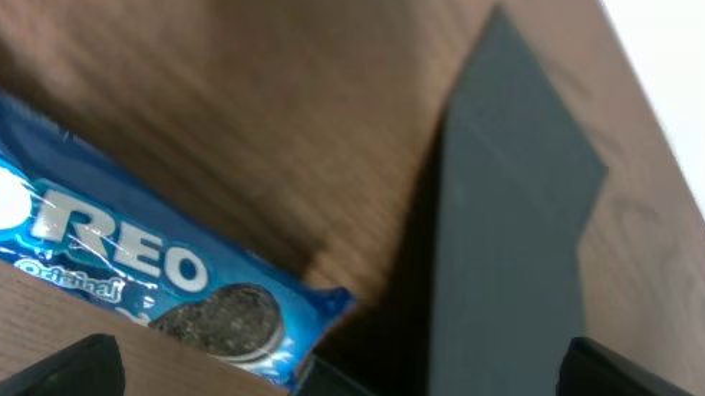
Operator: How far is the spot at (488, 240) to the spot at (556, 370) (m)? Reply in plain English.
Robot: The distance from the spot at (488, 240) to the spot at (556, 370) is 0.097 metres.
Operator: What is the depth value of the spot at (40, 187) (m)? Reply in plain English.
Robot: Looking through the camera, the spot at (40, 187) is about 0.129 metres away.
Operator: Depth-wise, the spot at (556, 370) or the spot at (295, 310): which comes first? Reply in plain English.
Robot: Out of the spot at (556, 370) and the spot at (295, 310), closest to the camera is the spot at (295, 310).
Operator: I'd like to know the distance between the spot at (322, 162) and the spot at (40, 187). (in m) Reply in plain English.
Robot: As the crow flies, the spot at (322, 162) to the spot at (40, 187) is 0.129 metres.
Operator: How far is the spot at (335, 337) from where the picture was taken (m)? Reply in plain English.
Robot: Relative to the camera, the spot at (335, 337) sits at a depth of 0.253 metres.
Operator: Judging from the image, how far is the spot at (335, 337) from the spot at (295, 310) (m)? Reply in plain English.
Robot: The distance of the spot at (335, 337) from the spot at (295, 310) is about 0.076 metres.
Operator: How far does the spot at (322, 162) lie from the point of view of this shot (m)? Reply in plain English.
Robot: The depth of the spot at (322, 162) is 0.234 metres.
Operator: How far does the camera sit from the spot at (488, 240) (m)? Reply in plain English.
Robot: The spot at (488, 240) sits 0.268 metres from the camera.
